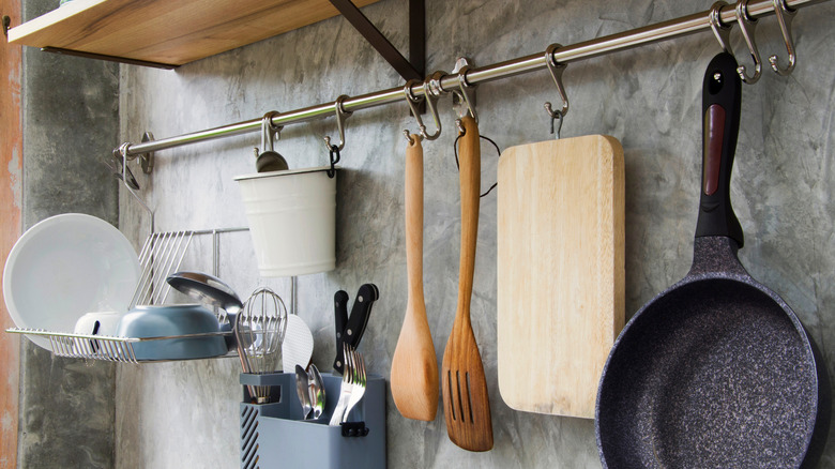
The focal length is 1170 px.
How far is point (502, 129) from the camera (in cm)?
122.3
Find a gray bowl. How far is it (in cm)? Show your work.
Pixel: (170, 328)
Edges: (117, 327), (223, 337)
Apparent size = sqrt((223 - 117)**2 + (337 - 327)**2) = 106 px
Physical size ~ 12.1 cm
Depth = focal length * physical size / apparent size = 1170 * 12.1 / 106 = 133.6 cm
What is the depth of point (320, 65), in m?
1.42
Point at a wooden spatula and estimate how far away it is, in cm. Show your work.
Pixel: (460, 337)
Edges: (467, 447), (470, 119)
Apparent size = sqrt((470 - 467)**2 + (447 - 119)**2) = 328 px
Physical size ~ 32.8 cm
Depth = focal length * physical size / apparent size = 1170 * 32.8 / 328 = 117.0 cm
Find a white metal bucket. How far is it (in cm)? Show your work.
Pixel: (291, 221)
Edges: (281, 171), (304, 274)
Apparent size = sqrt((304 - 281)**2 + (274 - 171)**2) = 106 px
Physical size ~ 11.9 cm
Depth = focal length * physical size / apparent size = 1170 * 11.9 / 106 = 131.3 cm
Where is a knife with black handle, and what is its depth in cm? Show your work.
Pixel: (353, 320)
Edges: (335, 369), (367, 284)
Apparent size = sqrt((367 - 335)**2 + (369 - 284)**2) = 91 px
Physical size ~ 10.1 cm
Depth = focal length * physical size / apparent size = 1170 * 10.1 / 91 = 129.9 cm
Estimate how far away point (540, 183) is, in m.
1.13
